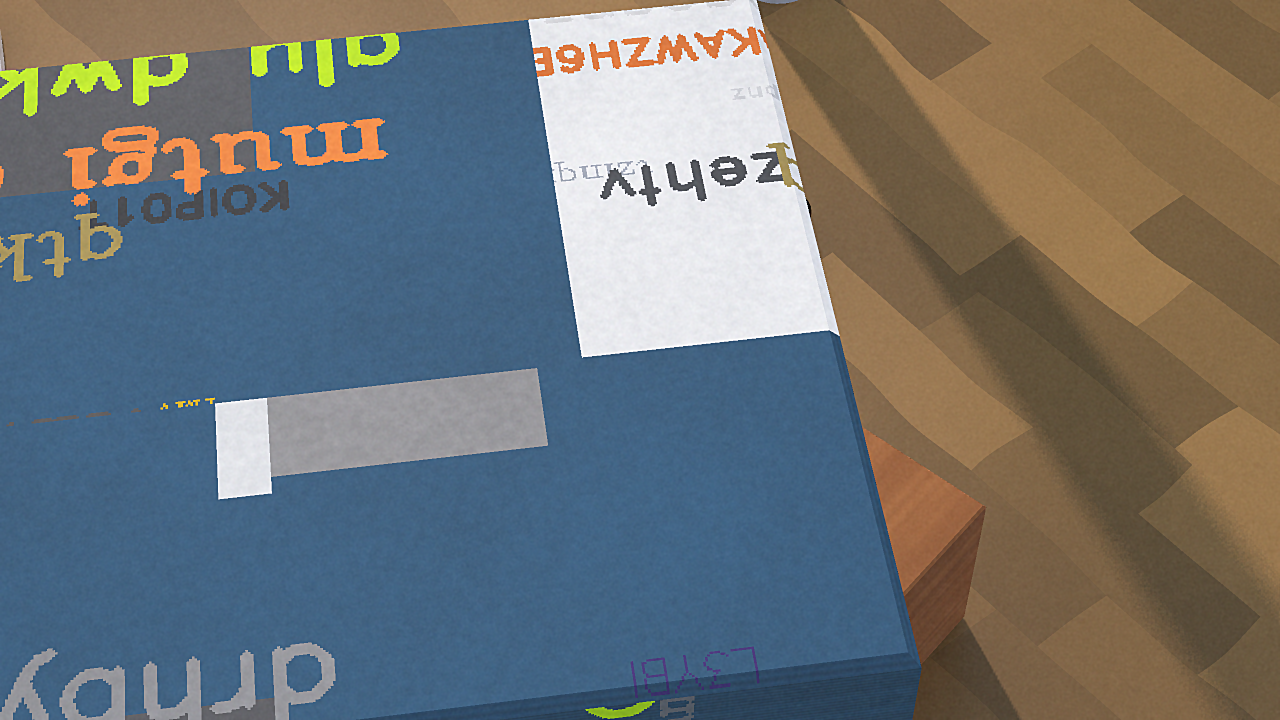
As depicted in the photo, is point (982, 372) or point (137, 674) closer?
point (137, 674)

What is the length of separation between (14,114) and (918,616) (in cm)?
16.9

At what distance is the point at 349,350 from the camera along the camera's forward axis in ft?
0.54

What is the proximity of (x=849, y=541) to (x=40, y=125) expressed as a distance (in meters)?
0.07

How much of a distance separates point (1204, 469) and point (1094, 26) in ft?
0.31

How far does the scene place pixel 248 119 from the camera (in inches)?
7.07

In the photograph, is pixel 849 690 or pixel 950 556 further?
pixel 950 556

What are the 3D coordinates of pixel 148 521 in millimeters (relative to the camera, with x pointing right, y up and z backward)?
(-33, -11, -157)

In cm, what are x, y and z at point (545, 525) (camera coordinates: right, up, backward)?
(-0.6, -1.1, -15.6)

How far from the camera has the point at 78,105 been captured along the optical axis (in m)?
0.18

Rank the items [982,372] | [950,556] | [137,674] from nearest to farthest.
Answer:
[137,674], [950,556], [982,372]

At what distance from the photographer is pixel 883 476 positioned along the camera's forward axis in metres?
0.32

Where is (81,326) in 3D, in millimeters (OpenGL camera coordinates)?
(-40, 2, -167)

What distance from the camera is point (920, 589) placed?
309 mm

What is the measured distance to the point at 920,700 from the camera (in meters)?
0.33

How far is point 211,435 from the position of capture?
161 millimetres

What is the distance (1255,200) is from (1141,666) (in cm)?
9.3

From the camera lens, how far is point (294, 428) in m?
0.16

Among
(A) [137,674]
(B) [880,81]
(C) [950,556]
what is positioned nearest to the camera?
(A) [137,674]

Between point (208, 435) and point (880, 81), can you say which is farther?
point (880, 81)

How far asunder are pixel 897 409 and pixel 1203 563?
0.05m

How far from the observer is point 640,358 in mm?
165

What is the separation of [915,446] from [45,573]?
215mm
